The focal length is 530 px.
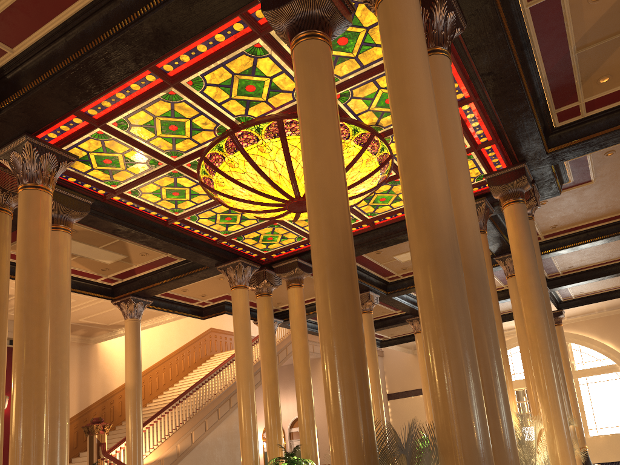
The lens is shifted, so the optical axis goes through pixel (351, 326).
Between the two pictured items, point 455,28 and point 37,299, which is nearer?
point 455,28

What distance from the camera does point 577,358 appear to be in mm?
23236

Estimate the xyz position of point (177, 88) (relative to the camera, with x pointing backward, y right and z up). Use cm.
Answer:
(-600, -202, 271)

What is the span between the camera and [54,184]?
21.4 feet

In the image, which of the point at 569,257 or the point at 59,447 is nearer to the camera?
the point at 59,447

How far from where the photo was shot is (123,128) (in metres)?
6.66

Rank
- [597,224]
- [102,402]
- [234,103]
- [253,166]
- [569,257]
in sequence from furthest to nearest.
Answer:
[102,402] → [569,257] → [597,224] → [253,166] → [234,103]

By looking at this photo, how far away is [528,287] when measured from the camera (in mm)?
7985

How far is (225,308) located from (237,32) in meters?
9.73

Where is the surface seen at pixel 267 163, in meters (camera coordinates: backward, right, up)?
(-7.15, -1.17, 2.22)

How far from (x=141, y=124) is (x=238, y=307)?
458 centimetres

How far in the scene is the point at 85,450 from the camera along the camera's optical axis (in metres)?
16.0

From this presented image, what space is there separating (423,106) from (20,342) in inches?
193

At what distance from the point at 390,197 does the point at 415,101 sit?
18.4ft

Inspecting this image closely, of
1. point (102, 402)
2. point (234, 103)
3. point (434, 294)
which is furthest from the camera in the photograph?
point (102, 402)

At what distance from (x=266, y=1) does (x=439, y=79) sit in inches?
65.5

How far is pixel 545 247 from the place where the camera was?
1280cm

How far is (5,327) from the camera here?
6.42 metres

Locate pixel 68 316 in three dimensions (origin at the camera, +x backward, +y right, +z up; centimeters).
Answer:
(-717, -386, 14)

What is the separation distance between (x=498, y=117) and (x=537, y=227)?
5399 millimetres

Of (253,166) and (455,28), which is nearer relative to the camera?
(455,28)

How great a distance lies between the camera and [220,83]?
609 centimetres

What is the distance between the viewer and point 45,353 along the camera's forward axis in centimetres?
591
